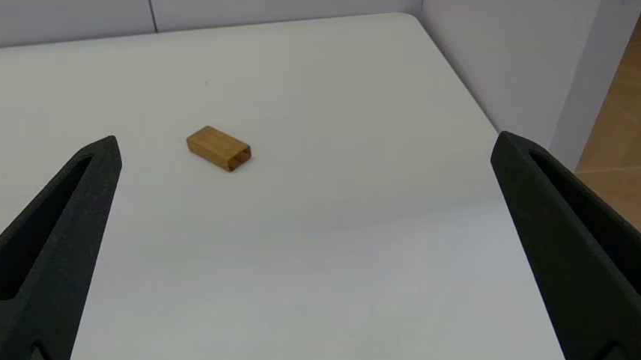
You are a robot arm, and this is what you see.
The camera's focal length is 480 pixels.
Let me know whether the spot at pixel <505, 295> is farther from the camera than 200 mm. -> yep
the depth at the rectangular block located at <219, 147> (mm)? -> Maybe 422 mm.
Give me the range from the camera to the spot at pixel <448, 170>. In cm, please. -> It's 41.9 cm away.
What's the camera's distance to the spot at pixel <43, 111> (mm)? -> I'd estimate 501 mm.
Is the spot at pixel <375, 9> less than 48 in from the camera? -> yep
